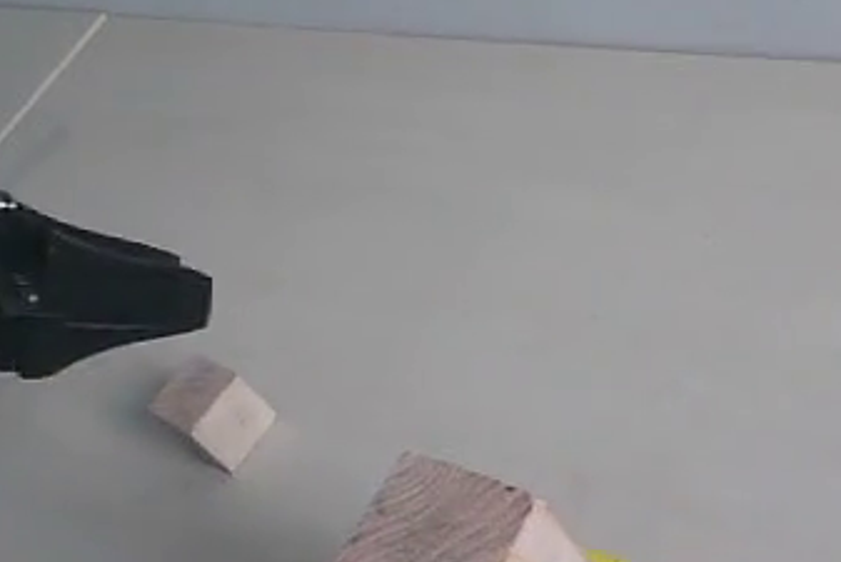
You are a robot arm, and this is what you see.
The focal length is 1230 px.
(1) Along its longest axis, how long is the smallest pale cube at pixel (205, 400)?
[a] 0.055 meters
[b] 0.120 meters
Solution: [a]
